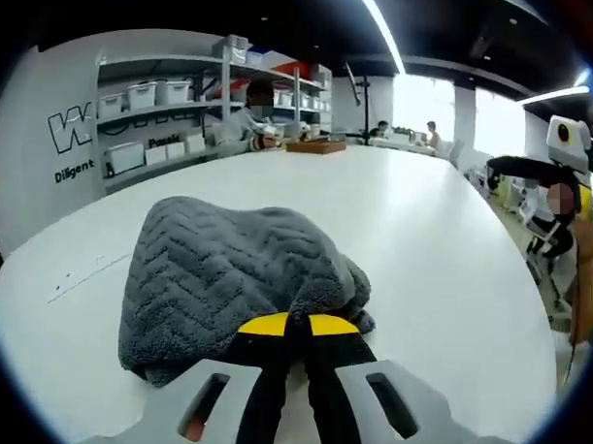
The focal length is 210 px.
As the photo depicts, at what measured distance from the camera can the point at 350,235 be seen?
0.286 metres

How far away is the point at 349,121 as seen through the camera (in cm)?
495.9

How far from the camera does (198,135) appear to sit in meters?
2.119

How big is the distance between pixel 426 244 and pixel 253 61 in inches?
120.58

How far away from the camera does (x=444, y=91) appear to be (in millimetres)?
3451

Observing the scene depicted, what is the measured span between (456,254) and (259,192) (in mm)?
413

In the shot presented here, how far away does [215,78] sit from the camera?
2.305 metres

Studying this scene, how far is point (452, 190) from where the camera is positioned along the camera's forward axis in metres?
0.505

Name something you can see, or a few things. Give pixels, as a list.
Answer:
- folded towel (224, 271)

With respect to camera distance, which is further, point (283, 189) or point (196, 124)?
point (196, 124)

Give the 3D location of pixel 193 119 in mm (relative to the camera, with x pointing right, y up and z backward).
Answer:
(-1409, 1405, -2316)

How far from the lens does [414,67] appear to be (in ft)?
11.535

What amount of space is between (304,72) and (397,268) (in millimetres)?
4944

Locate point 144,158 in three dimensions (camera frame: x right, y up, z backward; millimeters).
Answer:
(-1577, 660, -1628)

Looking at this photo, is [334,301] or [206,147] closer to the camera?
[334,301]

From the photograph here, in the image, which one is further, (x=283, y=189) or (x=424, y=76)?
(x=424, y=76)

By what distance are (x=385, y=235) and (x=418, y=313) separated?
0.147 m

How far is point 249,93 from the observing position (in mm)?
1329
